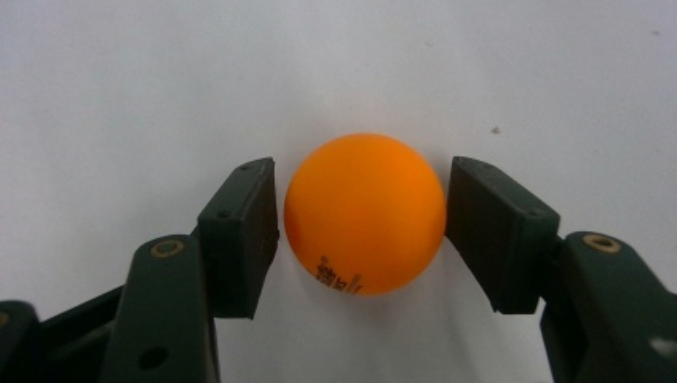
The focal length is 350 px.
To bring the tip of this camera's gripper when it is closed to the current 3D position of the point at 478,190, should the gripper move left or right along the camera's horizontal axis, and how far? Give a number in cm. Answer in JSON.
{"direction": "right", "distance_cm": 2.4}

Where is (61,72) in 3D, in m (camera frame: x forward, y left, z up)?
(0.113, 0.091, 0.039)

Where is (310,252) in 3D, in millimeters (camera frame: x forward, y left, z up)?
(77, 6, -14)

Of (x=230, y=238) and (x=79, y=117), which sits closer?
(x=230, y=238)

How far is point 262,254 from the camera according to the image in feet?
0.268

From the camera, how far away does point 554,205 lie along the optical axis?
109 mm

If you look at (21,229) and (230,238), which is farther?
(21,229)

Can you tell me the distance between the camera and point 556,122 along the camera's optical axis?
0.110 meters

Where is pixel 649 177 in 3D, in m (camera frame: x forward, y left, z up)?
(0.108, -0.098, 0.004)

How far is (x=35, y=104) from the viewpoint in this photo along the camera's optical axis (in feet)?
0.369

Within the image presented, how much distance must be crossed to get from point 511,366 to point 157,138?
133 mm

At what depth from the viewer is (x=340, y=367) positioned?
0.108m

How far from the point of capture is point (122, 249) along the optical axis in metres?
0.110

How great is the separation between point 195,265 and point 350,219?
0.104 ft

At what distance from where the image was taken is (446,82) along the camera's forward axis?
111mm

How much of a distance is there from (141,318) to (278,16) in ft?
0.322

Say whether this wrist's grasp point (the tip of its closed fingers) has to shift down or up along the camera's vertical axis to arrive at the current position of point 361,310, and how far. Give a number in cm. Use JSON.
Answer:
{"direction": "down", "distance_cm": 3.1}

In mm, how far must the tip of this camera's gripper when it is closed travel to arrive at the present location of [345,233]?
39

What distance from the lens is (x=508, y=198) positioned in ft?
0.234

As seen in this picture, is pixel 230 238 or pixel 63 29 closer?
pixel 230 238

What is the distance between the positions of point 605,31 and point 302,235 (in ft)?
0.382

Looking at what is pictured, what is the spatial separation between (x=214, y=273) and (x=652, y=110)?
13.7cm

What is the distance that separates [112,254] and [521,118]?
0.451 ft

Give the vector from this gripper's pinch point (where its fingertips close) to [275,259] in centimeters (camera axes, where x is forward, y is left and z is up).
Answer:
(-0.3, 2.8, -1.5)

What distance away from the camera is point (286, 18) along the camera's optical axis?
11.2cm
